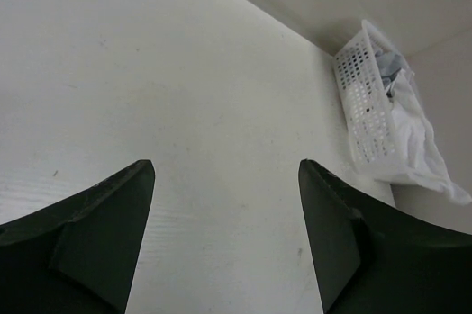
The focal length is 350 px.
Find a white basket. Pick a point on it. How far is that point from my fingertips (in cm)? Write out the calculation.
Where the fingertips would meet: pixel (224, 168), depth ≈ 14.9 cm
White basket: pixel (377, 157), depth ≈ 64.5 cm
Forward = object depth - fingertip depth = 64.5 - 14.9 = 49.6 cm
Right of the fingertips ≈ 26.7 cm
Down from the fingertips ≈ 3.7 cm
Distance = sqrt(forward^2 + right^2 + down^2) = sqrt(49.6^2 + 26.7^2 + 3.7^2) = 56.5 cm
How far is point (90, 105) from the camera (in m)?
0.340
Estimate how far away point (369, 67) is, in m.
0.695
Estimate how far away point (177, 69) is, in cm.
43.9
